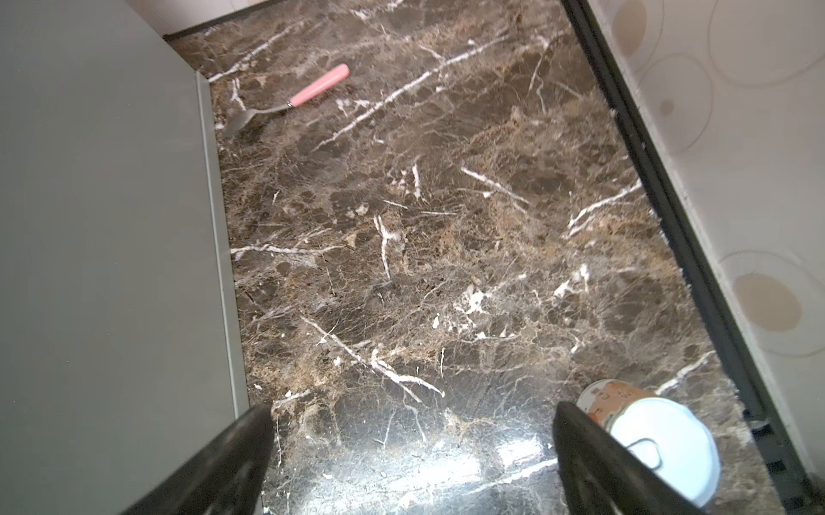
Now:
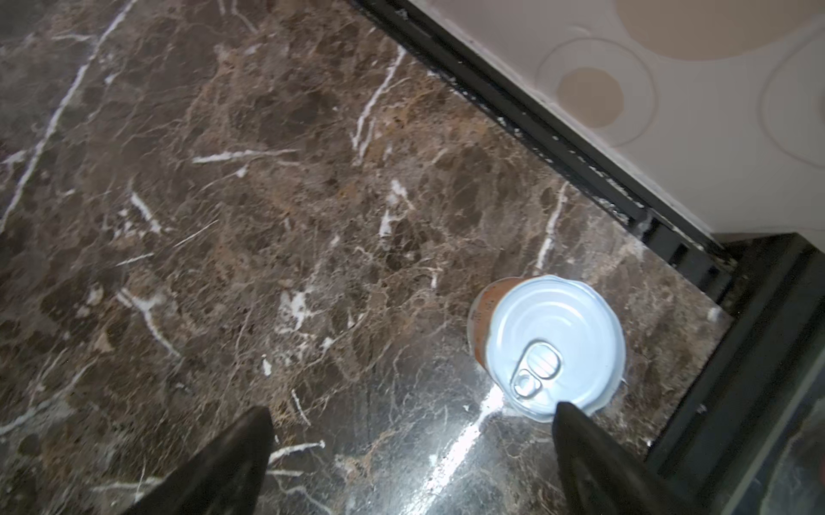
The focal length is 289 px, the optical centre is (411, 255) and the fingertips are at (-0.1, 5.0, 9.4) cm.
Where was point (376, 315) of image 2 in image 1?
[522, 341]
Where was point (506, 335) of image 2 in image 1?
[632, 422]
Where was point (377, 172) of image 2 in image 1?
[575, 251]
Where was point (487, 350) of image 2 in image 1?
[614, 421]
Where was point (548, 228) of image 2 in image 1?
[679, 373]
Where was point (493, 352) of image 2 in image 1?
[618, 425]
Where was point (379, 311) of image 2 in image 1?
[526, 340]
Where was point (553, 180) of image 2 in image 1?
[703, 342]
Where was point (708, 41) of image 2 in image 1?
out of view
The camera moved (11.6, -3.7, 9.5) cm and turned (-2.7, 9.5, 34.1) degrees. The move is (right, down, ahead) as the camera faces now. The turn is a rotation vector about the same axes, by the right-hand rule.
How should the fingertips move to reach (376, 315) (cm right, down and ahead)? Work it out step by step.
In image 1: (522, 341)
Lens distortion: small
Corrected for the turn = (522, 341) rotated by (2.7, -9.5, -34.1) degrees = (495, 264)
Shift in x = 495 - 376 = 119 px
Pixels from centre = 495 - 411 = 84 px
Depth = (focal length * move right - pixels from centre * move ahead) / shift = (289 * 11.6 - 84 * 9.5) / 119 = (3352.4 - 798) / 119 = 2554.4 / 119 = 21.5 cm
Right of the camera ~ -2.7 cm
Down from the camera ~ 4.2 cm
From the fingertips = (right, down, depth) - fingertips = (-2.7, 4.2, 21.5) - (-0.1, 5.0, 9.4) = (-2.6, -0.8, 12.1) cm
Between the fingers? no
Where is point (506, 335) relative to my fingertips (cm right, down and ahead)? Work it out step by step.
In image 1: (632, 422)
Lens distortion: small
Corrected for the turn = (632, 422) rotated by (2.7, -9.5, -34.1) degrees = (606, 268)
Shift in x = 606 - 506 = 100 px
Pixels from centre = 606 - 411 = 195 px
Depth = (focal length * move right - pixels from centre * move ahead) / shift = (289 * 11.6 - 195 * 9.5) / 100 = (3352.4 - 1852.5) / 100 = 1499.9 / 100 = 15.0 cm
Right of the camera ~ 4.9 cm
Down from the camera ~ 3.9 cm
From the fingertips = (right, down, depth) - fingertips = (4.9, 3.9, 15.0) - (-0.1, 5.0, 9.4) = (5.0, -1.1, 5.6) cm
Between the fingers? no
